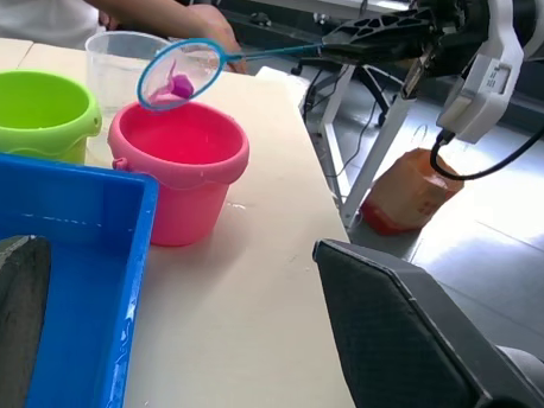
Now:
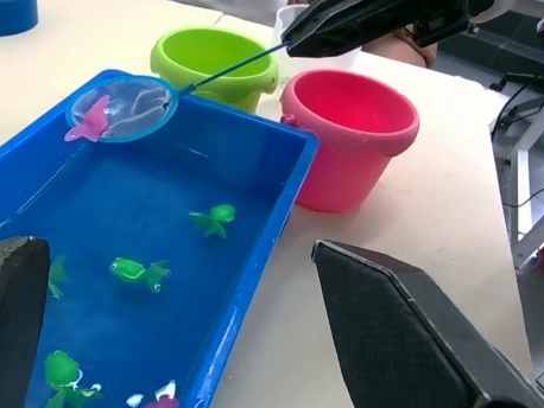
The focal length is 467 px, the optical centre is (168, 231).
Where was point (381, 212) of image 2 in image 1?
[233, 231]
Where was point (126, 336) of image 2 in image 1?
out of view
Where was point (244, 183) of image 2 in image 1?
[90, 239]
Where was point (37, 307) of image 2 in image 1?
on the gripper
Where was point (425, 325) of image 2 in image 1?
on the gripper
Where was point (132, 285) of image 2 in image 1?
out of view
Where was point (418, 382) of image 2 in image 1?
on the gripper
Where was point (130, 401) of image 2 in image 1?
out of view
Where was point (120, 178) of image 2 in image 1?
out of view
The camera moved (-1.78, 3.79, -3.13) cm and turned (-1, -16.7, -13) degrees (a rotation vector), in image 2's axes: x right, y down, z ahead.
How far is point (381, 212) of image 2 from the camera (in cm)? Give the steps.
Match in image 1: (233, 231)
Lens distortion: small
Corrected for the turn = (233, 231) rotated by (1, 16.7, 13) degrees = (380, 255)
Parallax in y = 255 − 212 = 43 px
Pixels from centre = 255 − 231 = 24 px
Depth = (focal length × move down − pixels from centre × move ahead) ÷ parallax = (467 × 3.79 − 24 × (-3.13)) ÷ 43 = (1769.93 − (-75.12)) ÷ 43 = 1845.05 ÷ 43 = 42.9 cm
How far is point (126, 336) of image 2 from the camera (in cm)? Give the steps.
Match in image 1: out of view, so can't triangulate
Estimated depth ≈ 28.2 cm
